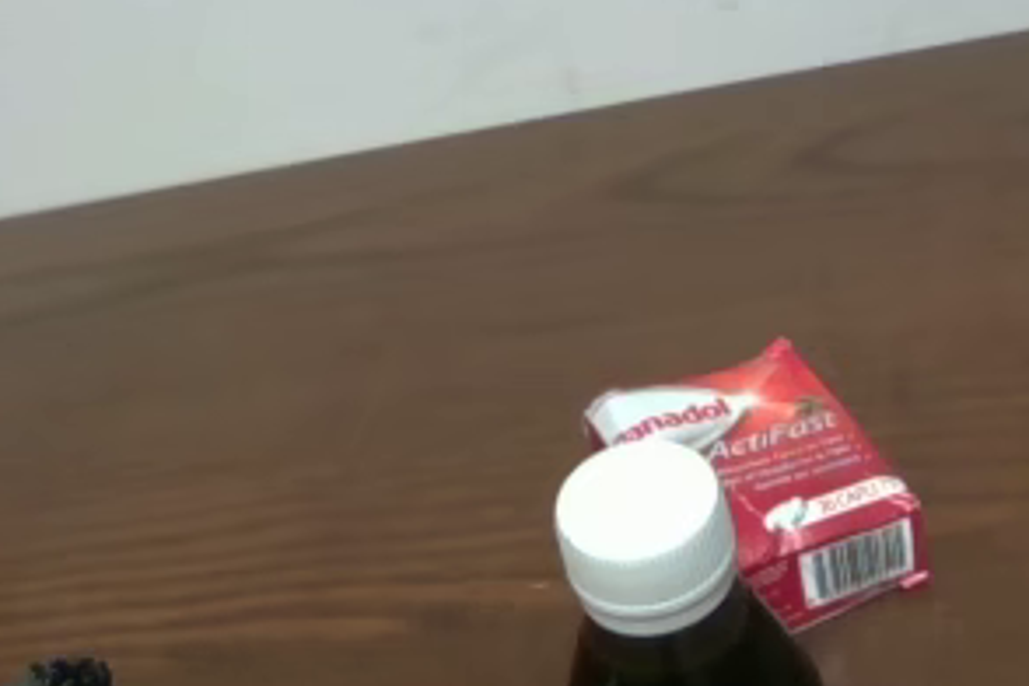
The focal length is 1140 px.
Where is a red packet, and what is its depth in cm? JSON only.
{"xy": [824, 502], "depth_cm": 29.6}
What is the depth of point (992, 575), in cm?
30.7
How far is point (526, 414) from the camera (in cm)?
40.7
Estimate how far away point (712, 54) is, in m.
0.599
